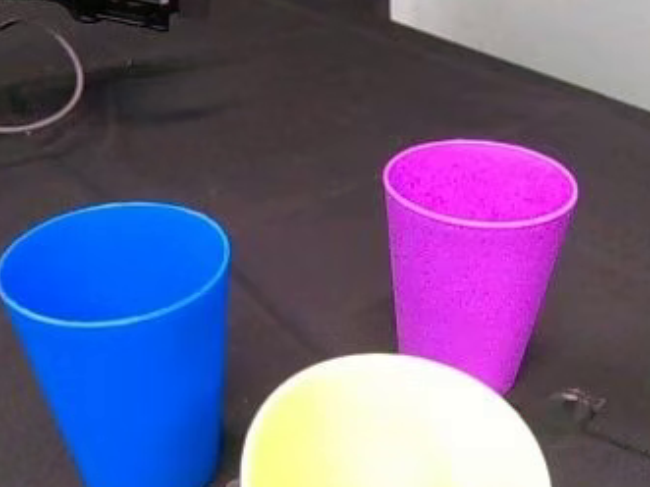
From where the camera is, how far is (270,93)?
552mm

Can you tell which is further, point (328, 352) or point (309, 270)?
point (309, 270)

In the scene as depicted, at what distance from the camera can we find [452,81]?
1.894 feet

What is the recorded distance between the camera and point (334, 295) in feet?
1.115

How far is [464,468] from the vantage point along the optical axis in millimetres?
168

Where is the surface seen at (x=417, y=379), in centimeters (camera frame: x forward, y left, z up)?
(16.6, -2.0, -2.9)

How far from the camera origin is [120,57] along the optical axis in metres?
0.618

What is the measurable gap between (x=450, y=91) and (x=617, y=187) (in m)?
0.166

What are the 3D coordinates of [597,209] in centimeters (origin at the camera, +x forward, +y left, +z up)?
(40.9, -14.5, 1.8)

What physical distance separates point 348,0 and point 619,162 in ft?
1.943

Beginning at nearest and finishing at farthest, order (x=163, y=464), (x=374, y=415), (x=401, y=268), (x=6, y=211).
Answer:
(x=374, y=415), (x=163, y=464), (x=401, y=268), (x=6, y=211)

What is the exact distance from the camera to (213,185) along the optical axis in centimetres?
43.0

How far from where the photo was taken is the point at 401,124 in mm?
507

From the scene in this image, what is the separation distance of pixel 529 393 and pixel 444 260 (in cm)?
7.8

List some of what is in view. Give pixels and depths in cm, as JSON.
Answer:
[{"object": "blue cup", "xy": [118, 348], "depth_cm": 19.1}]

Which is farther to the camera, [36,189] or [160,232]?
[36,189]

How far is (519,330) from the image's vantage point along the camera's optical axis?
0.259 meters

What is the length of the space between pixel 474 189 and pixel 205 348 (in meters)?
0.131
